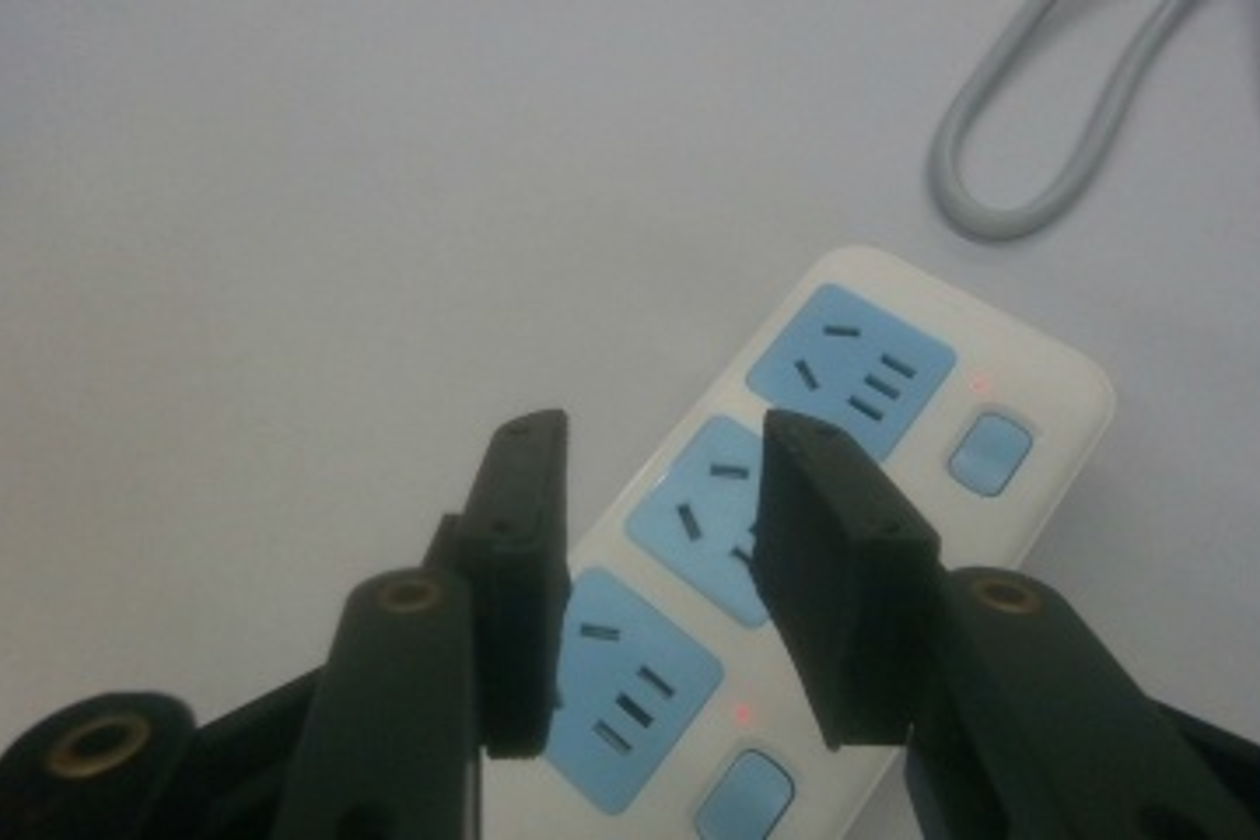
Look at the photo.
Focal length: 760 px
How far off is the power strip from whoever took this picture?
About 0.136 m
distance camera the small blue switch at column 992, row 449
About 0.153 m
Determine the physical width of the small blue switch at column 992, row 449.
About 0.011 m
